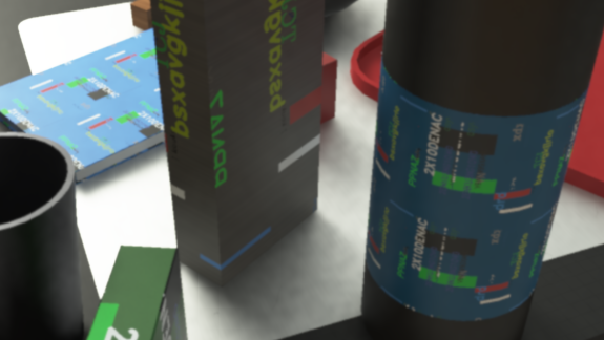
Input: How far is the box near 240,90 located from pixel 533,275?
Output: 6.6 in or so.
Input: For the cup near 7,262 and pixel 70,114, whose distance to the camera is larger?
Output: Pixel 70,114, it's more distant.
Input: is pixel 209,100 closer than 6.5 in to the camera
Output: no
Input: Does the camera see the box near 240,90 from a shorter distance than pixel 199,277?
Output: yes
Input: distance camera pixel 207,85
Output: Depth: 15.1 in.
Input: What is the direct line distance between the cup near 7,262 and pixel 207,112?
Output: I get 4.5 in.
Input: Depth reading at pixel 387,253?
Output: Looks like 15.4 in.
